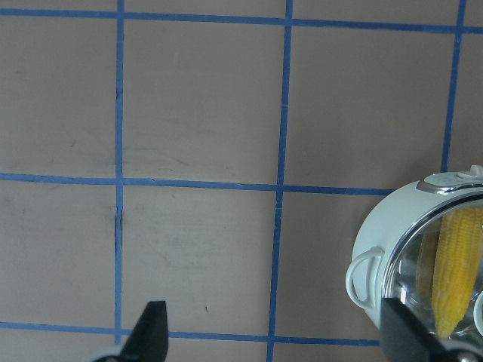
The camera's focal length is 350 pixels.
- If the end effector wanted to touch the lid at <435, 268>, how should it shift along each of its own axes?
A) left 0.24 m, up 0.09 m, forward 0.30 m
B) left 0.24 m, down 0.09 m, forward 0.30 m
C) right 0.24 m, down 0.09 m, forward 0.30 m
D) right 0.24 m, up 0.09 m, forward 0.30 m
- C
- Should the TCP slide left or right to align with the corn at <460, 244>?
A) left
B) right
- B
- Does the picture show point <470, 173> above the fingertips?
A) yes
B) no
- A
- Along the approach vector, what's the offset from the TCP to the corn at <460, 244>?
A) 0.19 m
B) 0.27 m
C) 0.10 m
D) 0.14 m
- B
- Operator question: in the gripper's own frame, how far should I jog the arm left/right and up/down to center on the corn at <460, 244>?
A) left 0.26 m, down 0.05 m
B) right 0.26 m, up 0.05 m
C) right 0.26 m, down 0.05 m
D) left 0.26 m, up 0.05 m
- C
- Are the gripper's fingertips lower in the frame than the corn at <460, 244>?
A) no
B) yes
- B
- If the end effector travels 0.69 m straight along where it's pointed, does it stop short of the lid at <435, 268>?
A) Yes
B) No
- B
